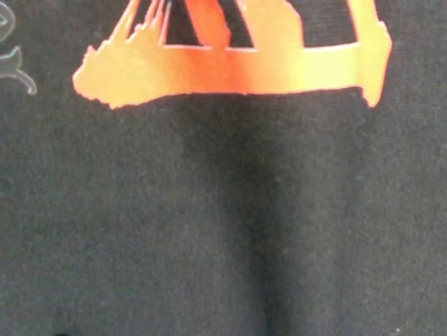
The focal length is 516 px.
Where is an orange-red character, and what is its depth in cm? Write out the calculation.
Location: (233, 61)
Edges: (85, 54), (390, 54)
Size in pixels = 390 - 85 = 305 px
True size ≈ 5.8 cm
Depth = focal length · true size / size in pixels = 516 · 5.8 / 305 = 9.8 cm
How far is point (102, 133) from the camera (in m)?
0.102
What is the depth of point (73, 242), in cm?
11.1
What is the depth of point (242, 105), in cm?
10.2
